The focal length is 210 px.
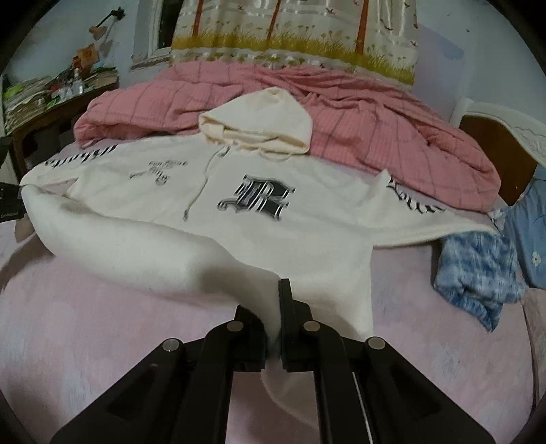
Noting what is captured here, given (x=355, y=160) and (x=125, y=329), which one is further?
(x=355, y=160)

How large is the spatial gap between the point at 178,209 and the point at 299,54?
1.00 meters

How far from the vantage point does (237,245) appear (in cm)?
27.1

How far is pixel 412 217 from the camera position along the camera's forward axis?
38.3 cm

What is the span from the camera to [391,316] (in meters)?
0.21

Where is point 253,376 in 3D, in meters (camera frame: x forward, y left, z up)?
(0.150, 0.017, -0.127)

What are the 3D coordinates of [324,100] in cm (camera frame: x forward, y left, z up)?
(57.4, -17.1, 42.0)

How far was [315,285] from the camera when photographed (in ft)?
0.76

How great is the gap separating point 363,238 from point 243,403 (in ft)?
0.88

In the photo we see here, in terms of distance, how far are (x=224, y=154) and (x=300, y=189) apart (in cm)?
19.9

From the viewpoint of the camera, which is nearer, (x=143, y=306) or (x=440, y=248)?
(x=143, y=306)

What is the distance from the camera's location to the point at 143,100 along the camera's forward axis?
46.6cm

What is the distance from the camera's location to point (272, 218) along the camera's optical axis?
1.063 ft

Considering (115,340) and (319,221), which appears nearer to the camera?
(115,340)

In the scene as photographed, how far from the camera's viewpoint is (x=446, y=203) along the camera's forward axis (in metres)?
0.45

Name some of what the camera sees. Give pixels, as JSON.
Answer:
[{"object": "meadow-print curtain", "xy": [290, 34]}]

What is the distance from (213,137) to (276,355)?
53.4 centimetres

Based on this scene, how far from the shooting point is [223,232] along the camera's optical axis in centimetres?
28.8
